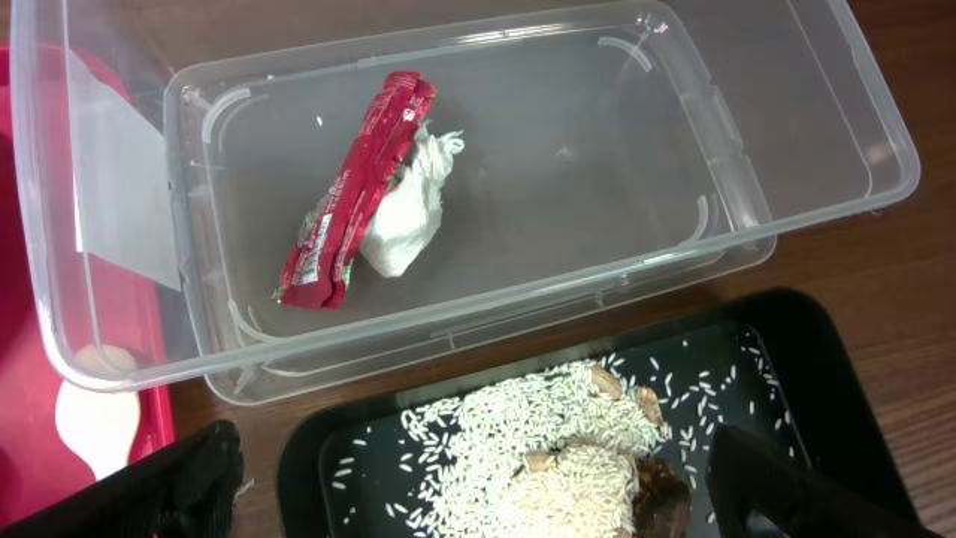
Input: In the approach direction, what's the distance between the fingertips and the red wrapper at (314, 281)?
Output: approx. 11.6 cm
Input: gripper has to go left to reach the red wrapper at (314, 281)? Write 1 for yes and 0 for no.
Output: 1
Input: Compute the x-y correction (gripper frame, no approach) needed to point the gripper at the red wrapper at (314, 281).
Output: left by 7.0 cm, down by 2.2 cm
